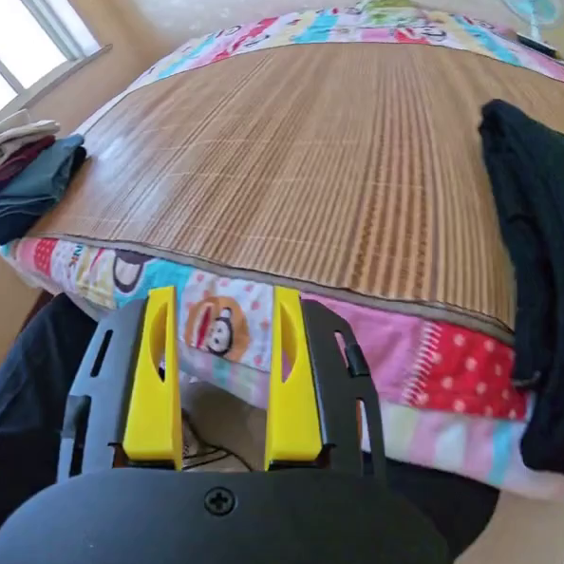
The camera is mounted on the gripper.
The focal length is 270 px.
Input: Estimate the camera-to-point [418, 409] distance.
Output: 16.5 cm
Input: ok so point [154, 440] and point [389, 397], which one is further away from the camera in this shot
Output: point [389, 397]
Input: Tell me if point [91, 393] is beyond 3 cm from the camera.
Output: yes
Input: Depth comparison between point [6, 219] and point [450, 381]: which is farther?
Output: point [6, 219]
